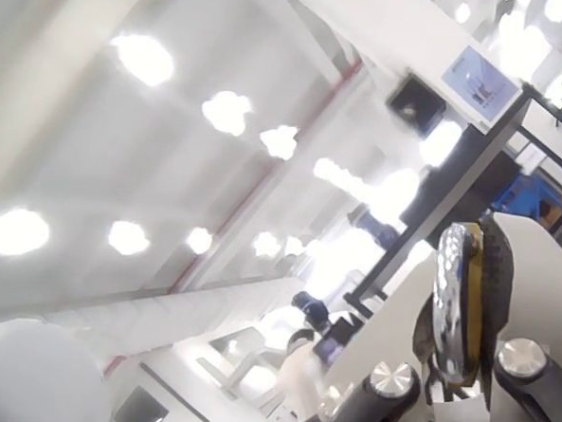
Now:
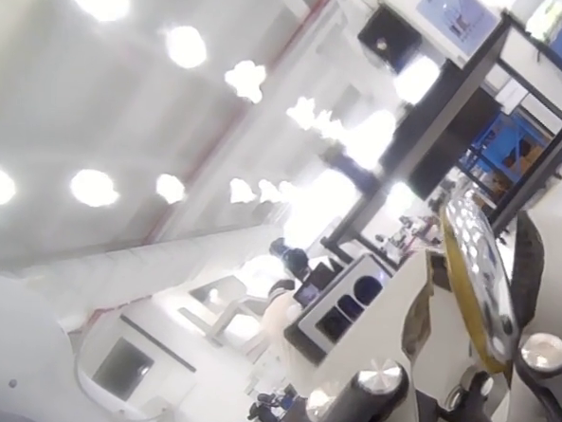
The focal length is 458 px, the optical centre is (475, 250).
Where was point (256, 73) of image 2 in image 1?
[289, 134]
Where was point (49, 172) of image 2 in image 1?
[85, 221]
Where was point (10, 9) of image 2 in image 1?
[65, 70]
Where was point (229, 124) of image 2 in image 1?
[260, 181]
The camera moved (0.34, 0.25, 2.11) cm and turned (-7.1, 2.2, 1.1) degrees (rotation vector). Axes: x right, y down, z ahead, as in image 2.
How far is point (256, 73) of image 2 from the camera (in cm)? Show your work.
Match in image 1: (289, 134)
Lens distortion: small
Corrected for the turn = (289, 134) rotated by (7.1, -2.2, -1.1) degrees = (257, 73)
Parallax in x = 257 − 256 = 1 px, too small to triangulate
Depth by eye ≈ 508.0 cm
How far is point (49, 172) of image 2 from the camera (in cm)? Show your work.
Match in image 1: (85, 221)
Lens distortion: too large to triangulate
Depth by eye ≈ 379.7 cm
